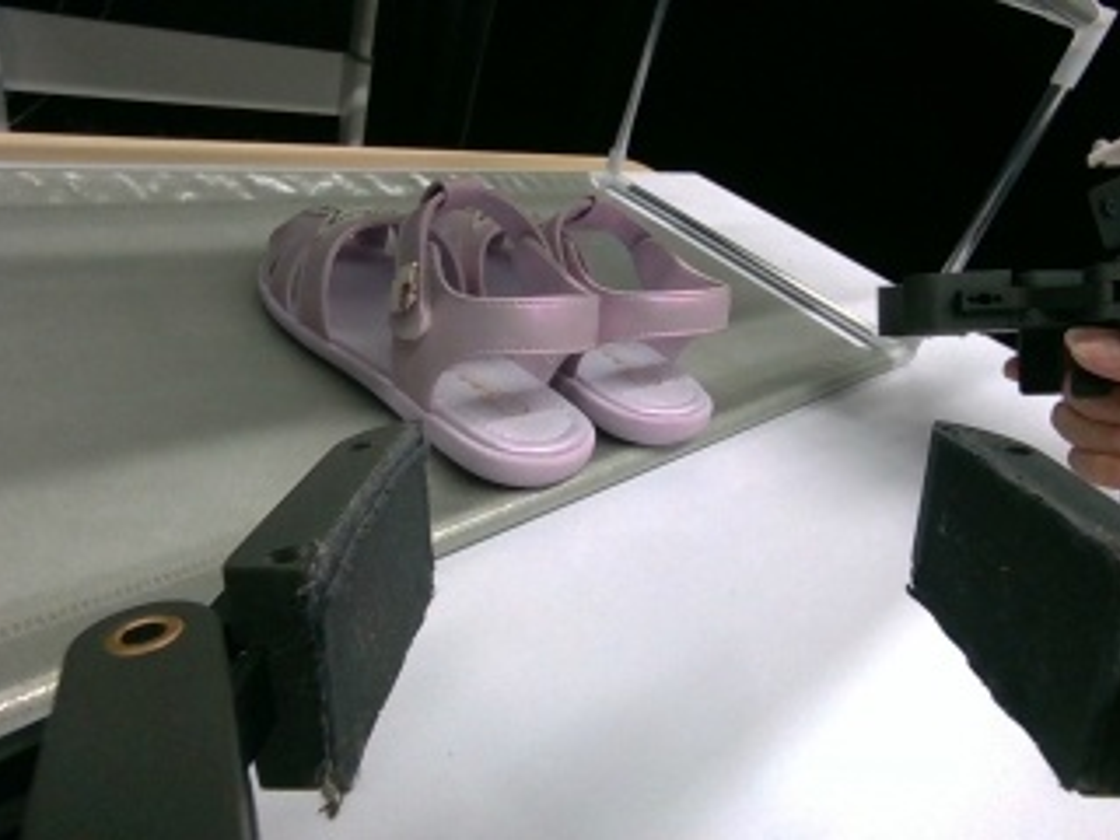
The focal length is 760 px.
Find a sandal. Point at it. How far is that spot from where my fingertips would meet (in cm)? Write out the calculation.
Where the fingertips would meet: pixel (673, 471), depth ≈ 11.4 cm
Sandal: pixel (453, 341), depth ≈ 23.3 cm
Ahead = object depth − fingertip depth = 23.3 − 11.4 = 11.9 cm
Right of the fingertips ≈ -5.7 cm
Down from the fingertips ≈ -3.2 cm
Straight-line distance = √(ahead² + right² + down²) = √(11.9² + (-5.7)² + (-3.2)²) = 13.6 cm
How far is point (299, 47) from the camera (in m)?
1.715
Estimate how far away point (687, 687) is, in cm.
21.4
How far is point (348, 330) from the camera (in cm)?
27.8
